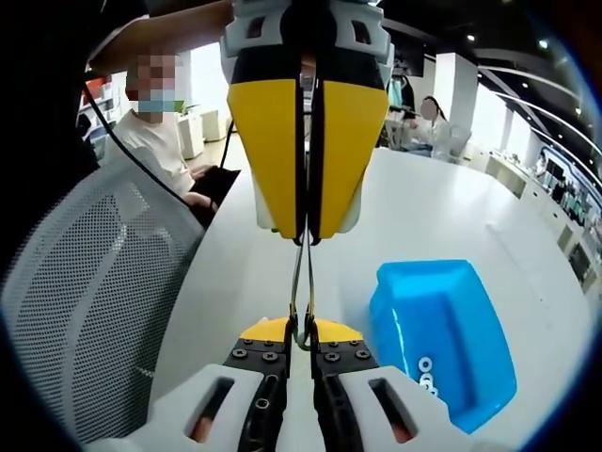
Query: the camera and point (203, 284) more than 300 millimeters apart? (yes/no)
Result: No.
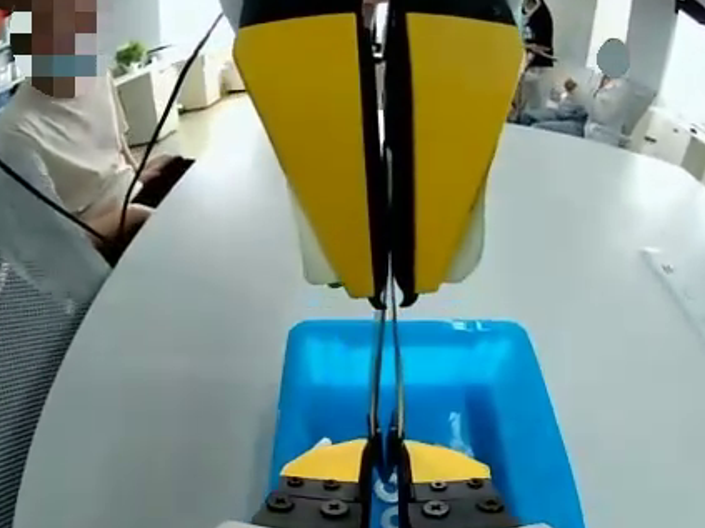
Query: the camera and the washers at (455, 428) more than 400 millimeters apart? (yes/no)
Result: No.
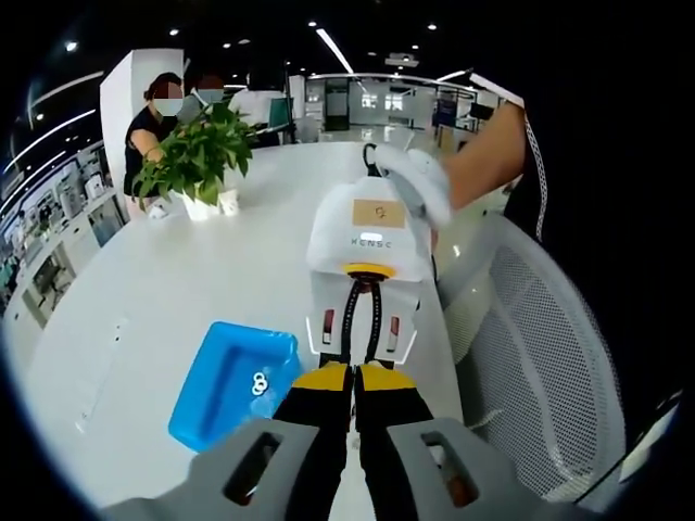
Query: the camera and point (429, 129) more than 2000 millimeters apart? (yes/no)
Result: Yes.
